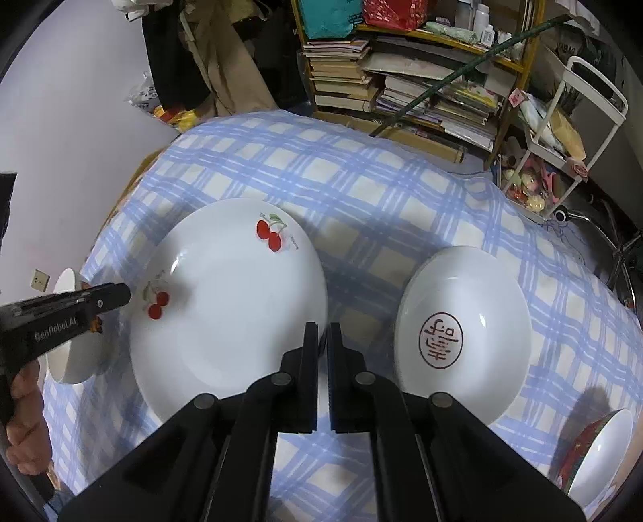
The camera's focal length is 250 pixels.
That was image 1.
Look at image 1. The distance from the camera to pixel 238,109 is 79.3 centimetres.
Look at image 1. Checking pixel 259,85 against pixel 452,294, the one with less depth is pixel 452,294.
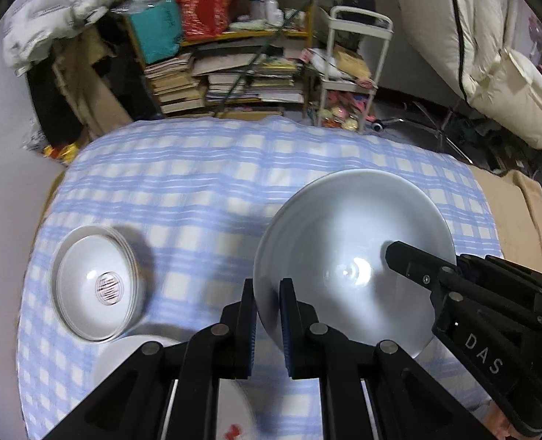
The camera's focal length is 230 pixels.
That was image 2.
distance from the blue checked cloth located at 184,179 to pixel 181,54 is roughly 74.5 centimetres
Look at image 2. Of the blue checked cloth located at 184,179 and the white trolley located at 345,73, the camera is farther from the white trolley.
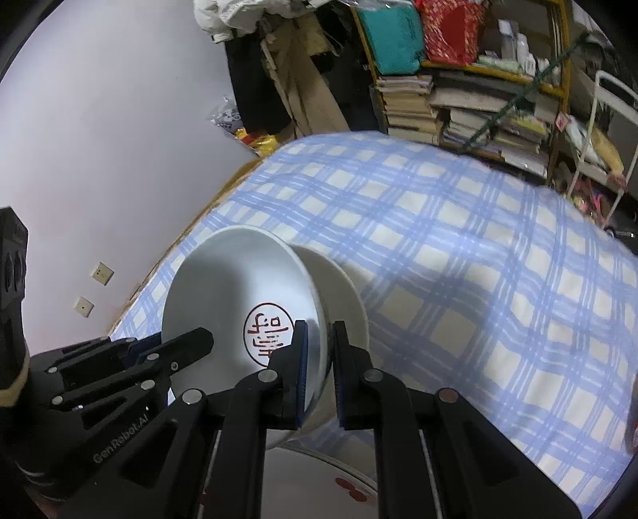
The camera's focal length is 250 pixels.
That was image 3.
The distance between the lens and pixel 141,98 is 60.4 centimetres.
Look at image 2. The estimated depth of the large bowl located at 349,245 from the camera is 14.6 centimetres.
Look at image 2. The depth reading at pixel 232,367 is 6.2 centimetres.
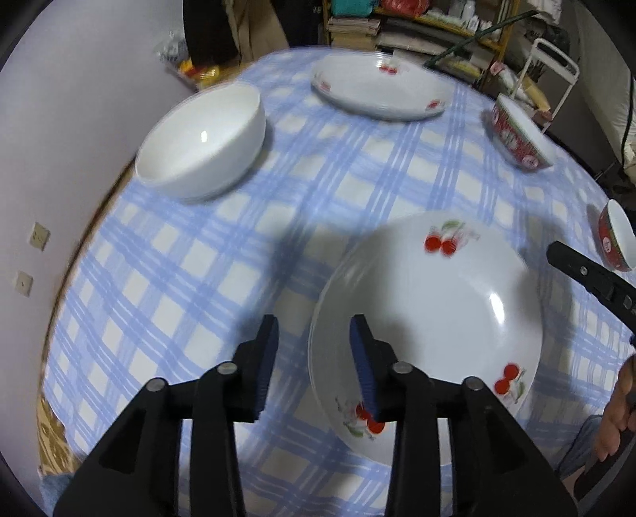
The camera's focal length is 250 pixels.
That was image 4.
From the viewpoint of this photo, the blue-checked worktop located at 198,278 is 19.0 centimetres away.
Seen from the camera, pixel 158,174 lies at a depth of 20.2 centimetres.
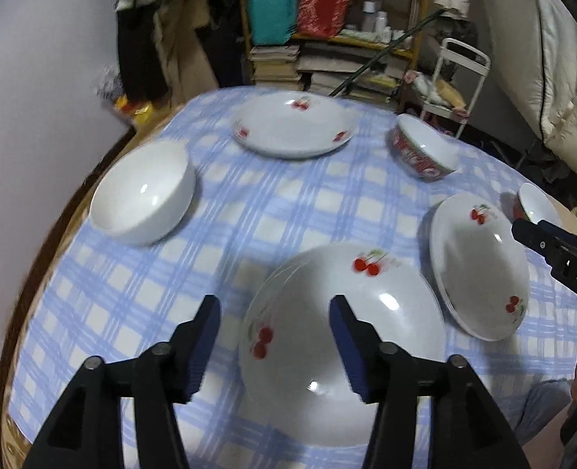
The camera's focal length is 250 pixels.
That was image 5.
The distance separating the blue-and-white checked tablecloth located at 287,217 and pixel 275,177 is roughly 6.1 centimetres.
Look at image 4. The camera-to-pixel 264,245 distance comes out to 19.5 centimetres.
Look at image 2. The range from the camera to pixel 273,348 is 20.6 centimetres.
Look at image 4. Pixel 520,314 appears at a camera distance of 14.7 centimetres.
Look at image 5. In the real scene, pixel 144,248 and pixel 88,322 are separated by 11.8 centimetres, point to point.
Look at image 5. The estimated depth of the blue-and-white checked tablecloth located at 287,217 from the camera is 27.2 centimetres.
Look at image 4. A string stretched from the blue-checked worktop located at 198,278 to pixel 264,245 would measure 6.4 centimetres.
